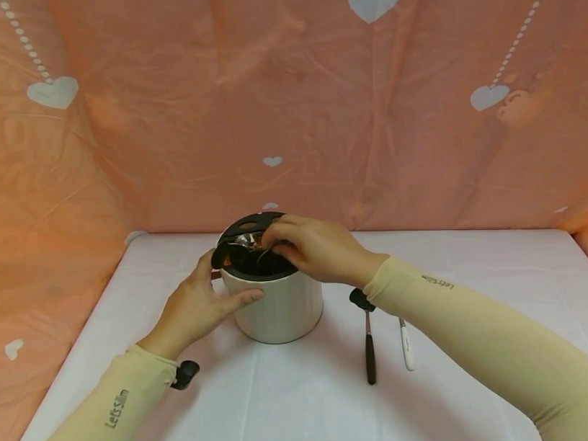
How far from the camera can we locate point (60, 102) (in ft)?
1.67

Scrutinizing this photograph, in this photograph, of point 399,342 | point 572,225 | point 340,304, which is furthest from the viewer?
point 572,225

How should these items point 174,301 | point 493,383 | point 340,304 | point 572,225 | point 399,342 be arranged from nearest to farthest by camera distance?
point 493,383
point 174,301
point 399,342
point 340,304
point 572,225

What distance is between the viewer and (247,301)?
1.554ft

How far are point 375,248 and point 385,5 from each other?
49.9cm

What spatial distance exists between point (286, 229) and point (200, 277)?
0.500 feet

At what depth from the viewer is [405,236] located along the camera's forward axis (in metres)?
0.76

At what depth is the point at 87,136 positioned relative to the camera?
1.863 ft

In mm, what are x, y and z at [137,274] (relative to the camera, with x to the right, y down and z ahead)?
(-318, 122, 742)

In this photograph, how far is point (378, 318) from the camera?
62.4cm

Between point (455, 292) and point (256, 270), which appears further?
point (256, 270)

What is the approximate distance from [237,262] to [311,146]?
239 millimetres

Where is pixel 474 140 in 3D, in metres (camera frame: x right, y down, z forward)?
(0.309, -0.152, 0.551)

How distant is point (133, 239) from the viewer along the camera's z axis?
2.664 ft

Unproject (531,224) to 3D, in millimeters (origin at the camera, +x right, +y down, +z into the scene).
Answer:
(554, 10, 744)

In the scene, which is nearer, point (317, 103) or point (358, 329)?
point (317, 103)

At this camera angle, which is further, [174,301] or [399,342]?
[399,342]

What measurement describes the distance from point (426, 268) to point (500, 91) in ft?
1.27

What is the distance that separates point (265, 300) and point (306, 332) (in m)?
0.17

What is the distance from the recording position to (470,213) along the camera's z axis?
0.72m

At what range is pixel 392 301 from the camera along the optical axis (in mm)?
365

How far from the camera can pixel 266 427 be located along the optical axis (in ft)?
1.68

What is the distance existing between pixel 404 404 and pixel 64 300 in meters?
0.58
